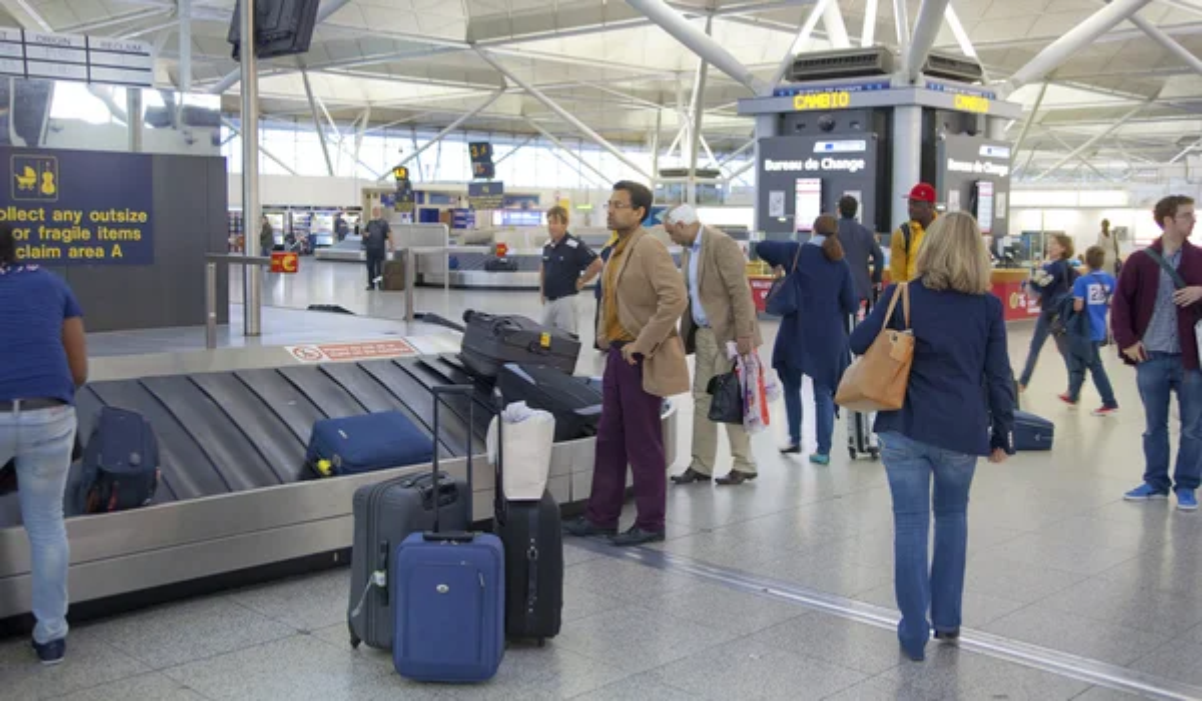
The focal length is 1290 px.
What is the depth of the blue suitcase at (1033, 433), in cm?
960.2
